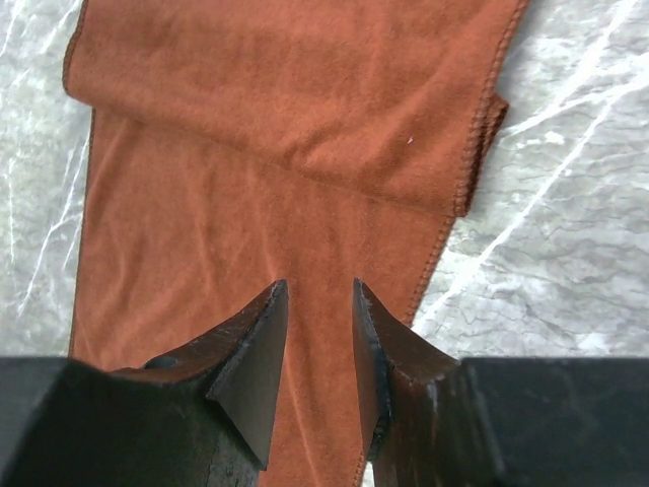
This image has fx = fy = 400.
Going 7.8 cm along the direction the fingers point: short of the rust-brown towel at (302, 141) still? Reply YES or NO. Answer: YES
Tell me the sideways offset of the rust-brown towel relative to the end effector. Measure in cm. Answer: 1.4 left
